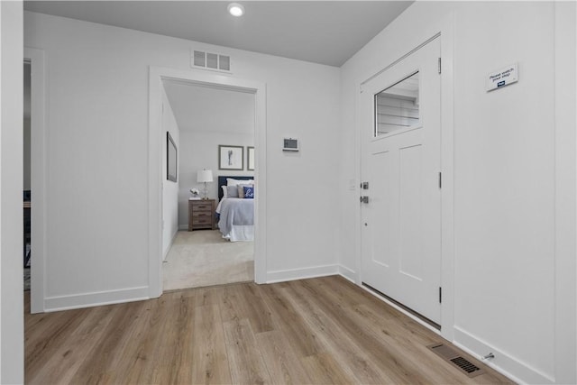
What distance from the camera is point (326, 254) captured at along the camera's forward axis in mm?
3041

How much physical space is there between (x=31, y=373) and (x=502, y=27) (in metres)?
3.07

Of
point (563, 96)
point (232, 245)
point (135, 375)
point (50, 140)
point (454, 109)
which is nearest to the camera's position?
point (563, 96)

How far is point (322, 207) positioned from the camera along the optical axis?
3025 millimetres

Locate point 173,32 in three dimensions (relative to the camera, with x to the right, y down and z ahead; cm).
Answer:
(-102, -143, 240)

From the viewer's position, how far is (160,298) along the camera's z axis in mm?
2387

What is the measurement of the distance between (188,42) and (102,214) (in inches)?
68.3

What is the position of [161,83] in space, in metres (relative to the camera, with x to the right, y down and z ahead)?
(-1.16, -1.00, 2.46)

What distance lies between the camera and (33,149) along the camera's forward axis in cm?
210

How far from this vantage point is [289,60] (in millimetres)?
2879

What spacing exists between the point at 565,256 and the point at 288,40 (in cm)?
249

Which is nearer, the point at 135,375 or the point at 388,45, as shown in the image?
the point at 135,375

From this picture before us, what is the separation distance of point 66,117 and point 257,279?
2183 millimetres

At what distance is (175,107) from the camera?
4793mm

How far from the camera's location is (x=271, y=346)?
65.1 inches

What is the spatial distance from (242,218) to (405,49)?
379 centimetres

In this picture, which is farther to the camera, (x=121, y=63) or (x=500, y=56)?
(x=121, y=63)

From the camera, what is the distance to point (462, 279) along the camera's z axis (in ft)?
5.44

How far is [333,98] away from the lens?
3.05 metres

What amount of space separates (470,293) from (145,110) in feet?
9.26

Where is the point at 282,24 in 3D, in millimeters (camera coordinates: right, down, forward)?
(-50, -1429, 2293)

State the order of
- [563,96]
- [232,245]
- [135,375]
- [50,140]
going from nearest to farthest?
[563,96] < [135,375] < [50,140] < [232,245]

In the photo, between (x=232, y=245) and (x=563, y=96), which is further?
(x=232, y=245)
